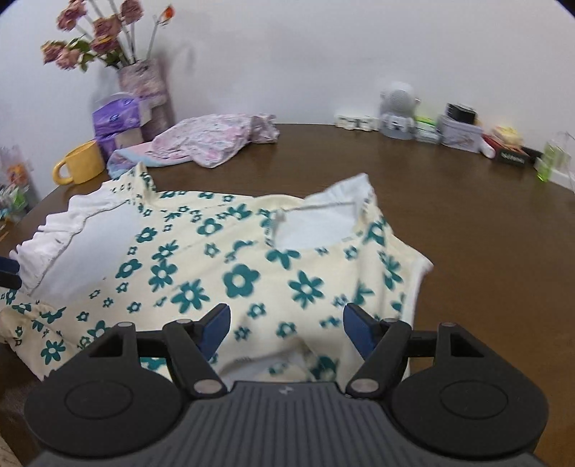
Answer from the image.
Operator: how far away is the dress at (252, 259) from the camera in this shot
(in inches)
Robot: 9.1 in, roughly.
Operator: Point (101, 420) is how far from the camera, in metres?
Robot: I'd estimate 0.036 m.
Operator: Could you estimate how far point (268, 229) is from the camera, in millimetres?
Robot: Depth: 265 mm.
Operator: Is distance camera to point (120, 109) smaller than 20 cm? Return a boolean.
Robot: false
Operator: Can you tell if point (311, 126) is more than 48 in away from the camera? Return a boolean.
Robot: false
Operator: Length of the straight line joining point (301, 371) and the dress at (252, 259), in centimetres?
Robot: Straight line: 10.9 cm.
